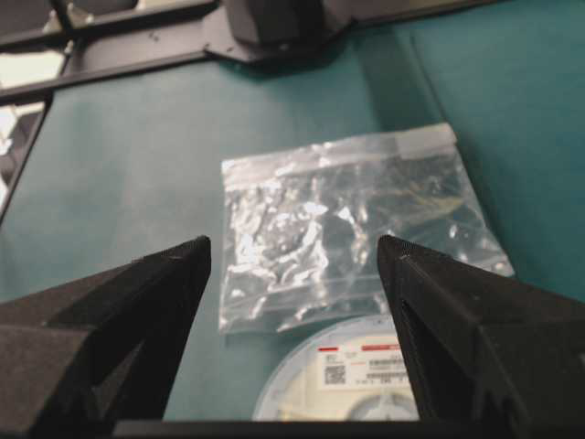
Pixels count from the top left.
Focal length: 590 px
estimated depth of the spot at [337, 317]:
44 centimetres
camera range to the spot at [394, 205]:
51 centimetres
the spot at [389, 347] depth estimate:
41 centimetres
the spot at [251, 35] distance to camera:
71 centimetres
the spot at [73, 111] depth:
73 centimetres
